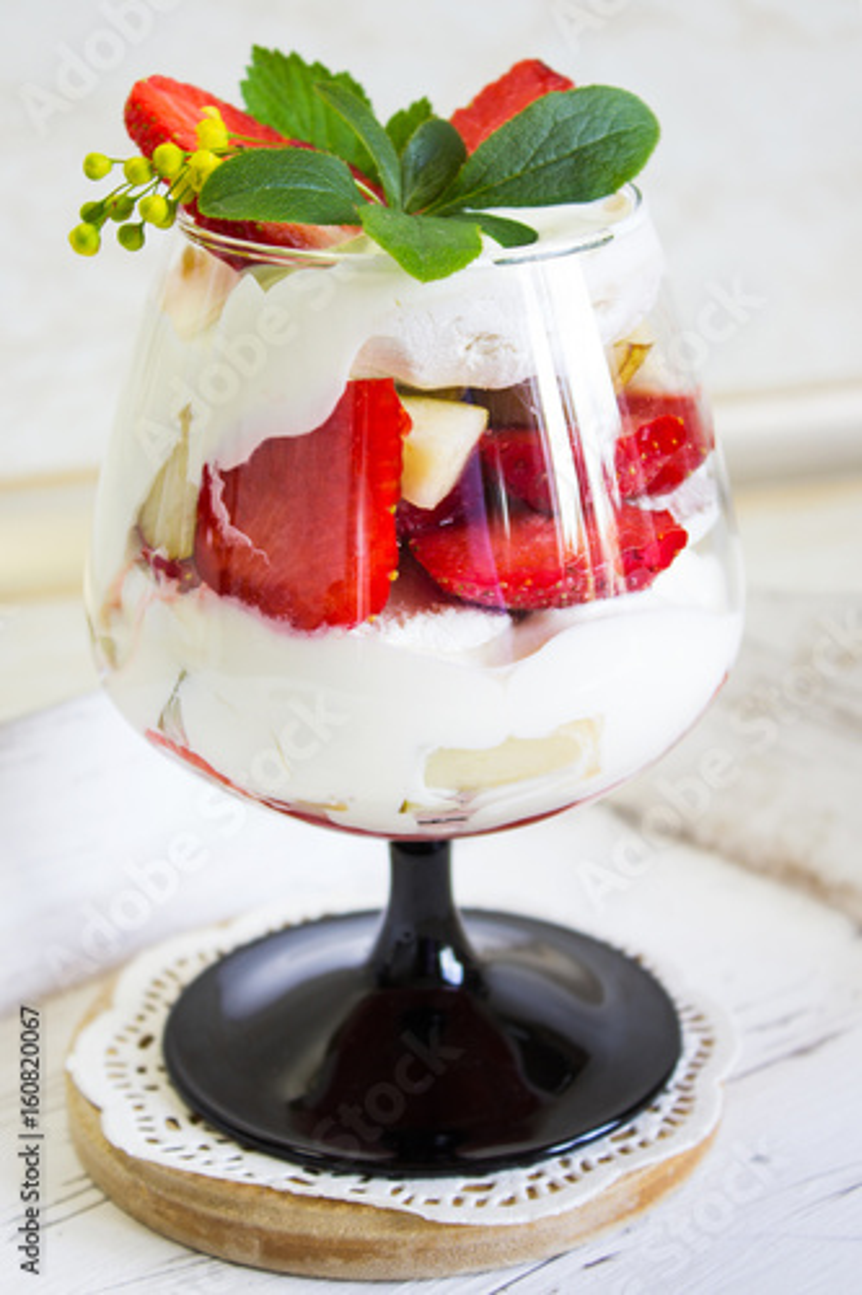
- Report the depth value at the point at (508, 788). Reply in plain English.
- Along the camera's viewing axis, the point at (508, 788) is 14.5 inches out.
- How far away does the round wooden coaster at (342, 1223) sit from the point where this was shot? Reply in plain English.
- The estimated depth of the round wooden coaster at (342, 1223) from the camera is 14.6 inches.
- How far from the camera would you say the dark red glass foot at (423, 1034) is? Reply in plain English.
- From the viewpoint of this photo, the dark red glass foot at (423, 1034) is 16.0 inches away.
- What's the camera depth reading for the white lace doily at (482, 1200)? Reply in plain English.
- Looking through the camera, the white lace doily at (482, 1200) is about 14.7 inches away.
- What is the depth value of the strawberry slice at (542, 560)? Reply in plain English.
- Relative to the camera, the strawberry slice at (542, 560) sits at a depth of 14.1 inches.
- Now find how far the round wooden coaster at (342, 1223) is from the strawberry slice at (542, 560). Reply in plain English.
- A string stretched from the strawberry slice at (542, 560) to the round wooden coaster at (342, 1223) would measure 3.7 inches.
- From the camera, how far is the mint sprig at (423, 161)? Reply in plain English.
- From where the picture was taken, the mint sprig at (423, 161) is about 14.6 inches away.
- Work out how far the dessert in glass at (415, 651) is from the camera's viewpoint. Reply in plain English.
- The dessert in glass at (415, 651) appears at a camera distance of 13.9 inches.
